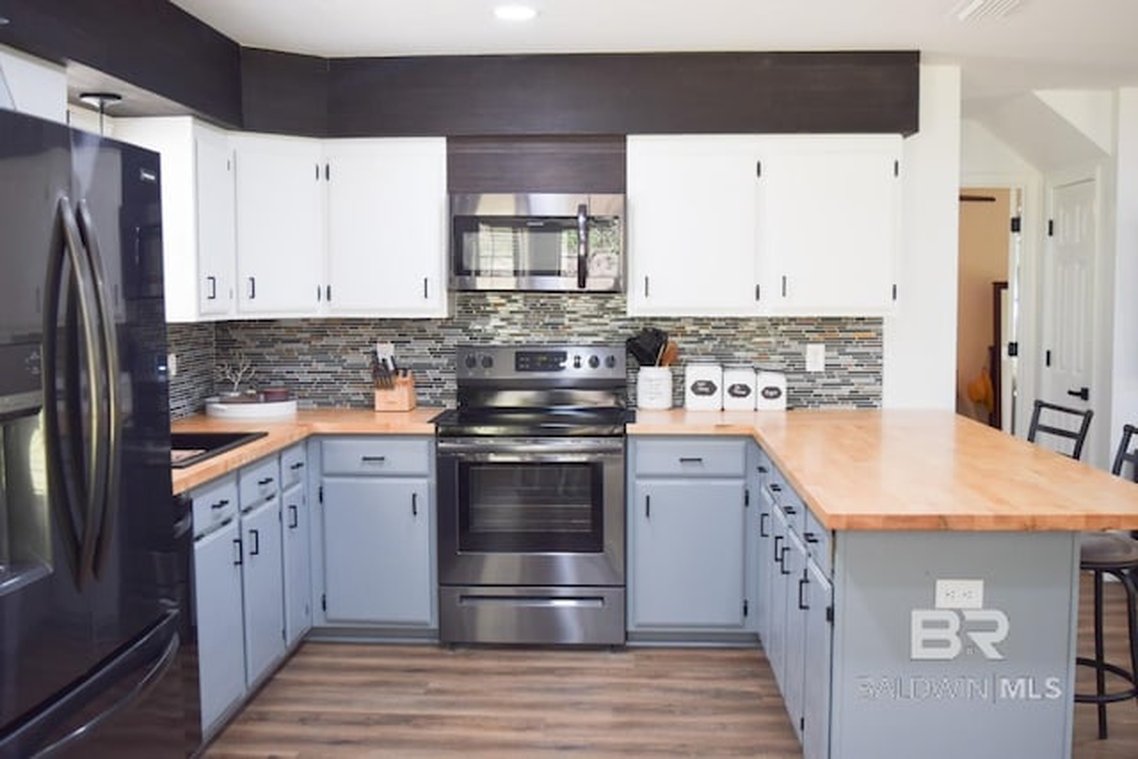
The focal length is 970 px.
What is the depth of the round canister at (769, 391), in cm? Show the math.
Endpoints: (771, 371), (771, 411)
True size: about 16.9 cm
Size in the image = 411 - 371 = 40 px
Depth = focal length * true size / size in the image = 970 * 16.9 / 40 = 409.8 cm
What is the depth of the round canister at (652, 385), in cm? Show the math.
Endpoints: (654, 366), (654, 410)
True size: about 18.6 cm
Size in the image = 410 - 366 = 44 px
Depth = focal length * true size / size in the image = 970 * 18.6 / 44 = 410.0 cm
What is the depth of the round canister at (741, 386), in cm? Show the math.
Endpoints: (739, 366), (739, 411)
True size: about 18.9 cm
Size in the image = 411 - 366 = 45 px
Depth = focal length * true size / size in the image = 970 * 18.9 / 45 = 407.4 cm
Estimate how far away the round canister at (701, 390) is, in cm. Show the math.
Endpoints: (703, 363), (703, 411)
True size: about 20.2 cm
Size in the image = 411 - 363 = 48 px
Depth = focal length * true size / size in the image = 970 * 20.2 / 48 = 408.2 cm
